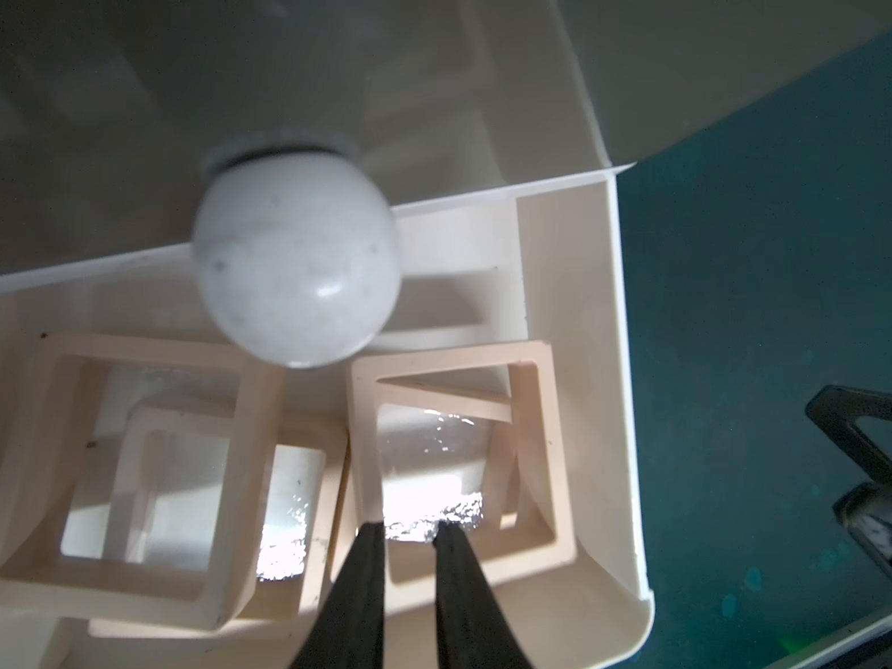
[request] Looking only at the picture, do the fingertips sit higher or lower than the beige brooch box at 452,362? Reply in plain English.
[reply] The fingertips are lower in the picture.
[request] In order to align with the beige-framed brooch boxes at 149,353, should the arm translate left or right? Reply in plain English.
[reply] Left, that's it.
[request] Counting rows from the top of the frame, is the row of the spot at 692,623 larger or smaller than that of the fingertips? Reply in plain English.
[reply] The row number is larger for the spot at 692,623.
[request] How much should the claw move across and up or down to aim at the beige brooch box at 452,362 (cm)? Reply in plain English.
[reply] You'd go 1.2 cm right and 2.4 cm up.
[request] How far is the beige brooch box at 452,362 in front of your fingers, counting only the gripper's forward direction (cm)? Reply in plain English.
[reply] I'd say 4.5 cm.
